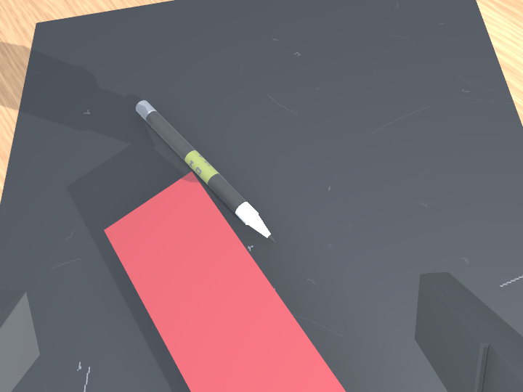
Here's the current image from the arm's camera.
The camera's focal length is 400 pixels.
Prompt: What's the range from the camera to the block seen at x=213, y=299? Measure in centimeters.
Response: 18.9 centimeters

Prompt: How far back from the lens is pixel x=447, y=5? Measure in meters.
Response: 0.274 meters

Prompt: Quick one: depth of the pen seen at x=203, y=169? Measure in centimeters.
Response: 24.0 centimeters

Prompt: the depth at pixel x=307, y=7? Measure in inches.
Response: 11.4 inches

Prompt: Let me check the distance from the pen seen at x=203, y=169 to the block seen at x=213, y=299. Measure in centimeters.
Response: 8.3 centimeters

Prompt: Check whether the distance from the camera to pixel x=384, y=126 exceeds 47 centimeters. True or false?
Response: false

